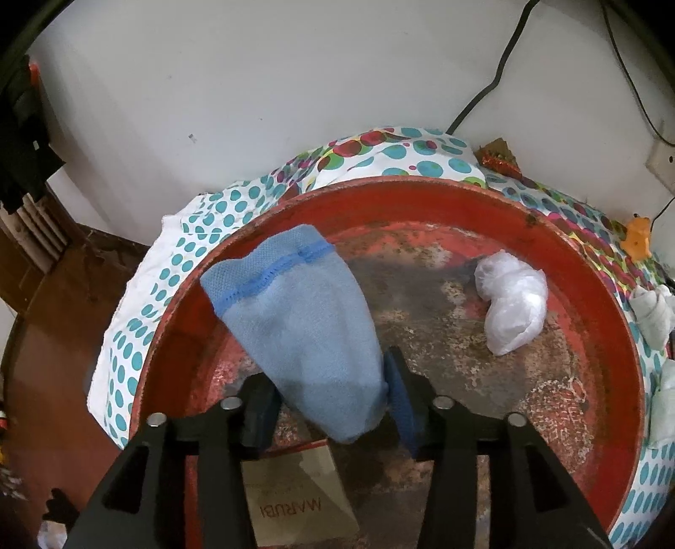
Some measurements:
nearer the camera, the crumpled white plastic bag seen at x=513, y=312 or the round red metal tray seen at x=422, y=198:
the crumpled white plastic bag
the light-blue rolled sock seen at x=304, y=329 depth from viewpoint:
0.098 meters
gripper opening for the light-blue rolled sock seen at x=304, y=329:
0.052 meters
